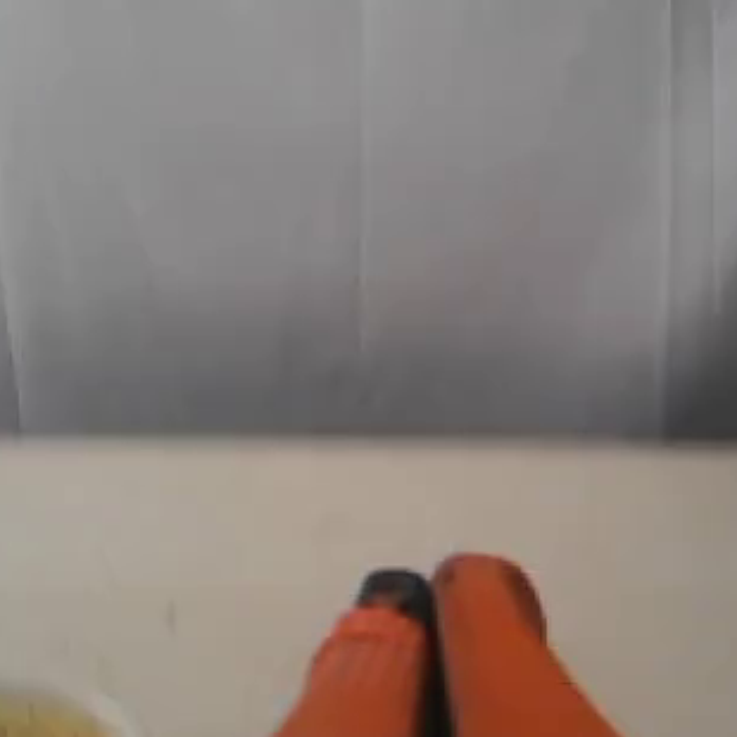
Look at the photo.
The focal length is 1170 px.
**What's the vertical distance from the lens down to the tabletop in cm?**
It's 36.1 cm up.

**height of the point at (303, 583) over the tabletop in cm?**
It's 0.0 cm up.

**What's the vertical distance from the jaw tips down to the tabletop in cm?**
The drop is 28.3 cm.

